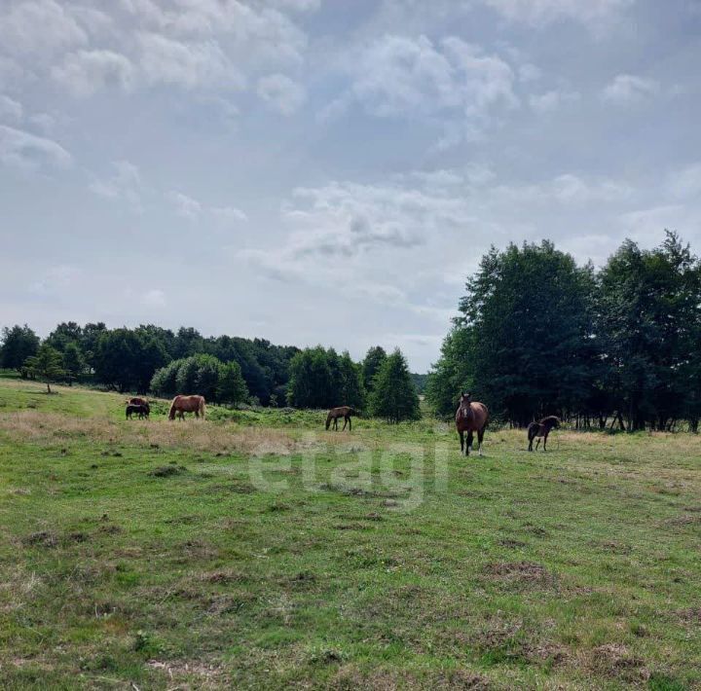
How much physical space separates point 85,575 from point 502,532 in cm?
738

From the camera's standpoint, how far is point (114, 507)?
37.3 feet

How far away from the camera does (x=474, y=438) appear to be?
30859 millimetres

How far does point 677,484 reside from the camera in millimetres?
16016

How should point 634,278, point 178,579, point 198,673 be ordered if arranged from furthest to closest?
point 634,278
point 178,579
point 198,673

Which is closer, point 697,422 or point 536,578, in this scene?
point 536,578

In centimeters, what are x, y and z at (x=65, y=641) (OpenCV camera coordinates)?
(-306, 319, 545)

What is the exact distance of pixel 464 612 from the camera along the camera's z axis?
625 cm

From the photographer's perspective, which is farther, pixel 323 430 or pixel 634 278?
pixel 634 278

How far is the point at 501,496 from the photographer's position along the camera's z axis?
1359cm

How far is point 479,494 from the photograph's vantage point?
13602 millimetres

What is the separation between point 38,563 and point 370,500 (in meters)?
7.03

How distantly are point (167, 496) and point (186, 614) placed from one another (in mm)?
6666

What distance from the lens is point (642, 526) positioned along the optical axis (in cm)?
1120

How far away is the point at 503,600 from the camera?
21.8 ft

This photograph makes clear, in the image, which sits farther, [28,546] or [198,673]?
[28,546]

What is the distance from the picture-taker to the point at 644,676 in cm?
496

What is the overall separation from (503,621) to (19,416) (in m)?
28.0

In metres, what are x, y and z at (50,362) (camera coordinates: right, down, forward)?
(-38.58, 2.19, 65.06)

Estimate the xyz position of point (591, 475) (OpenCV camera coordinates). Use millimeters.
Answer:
(8214, 4431, 17266)

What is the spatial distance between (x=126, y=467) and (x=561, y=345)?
40750 mm

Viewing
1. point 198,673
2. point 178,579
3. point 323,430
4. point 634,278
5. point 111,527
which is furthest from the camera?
point 634,278

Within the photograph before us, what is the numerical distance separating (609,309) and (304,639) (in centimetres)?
4952
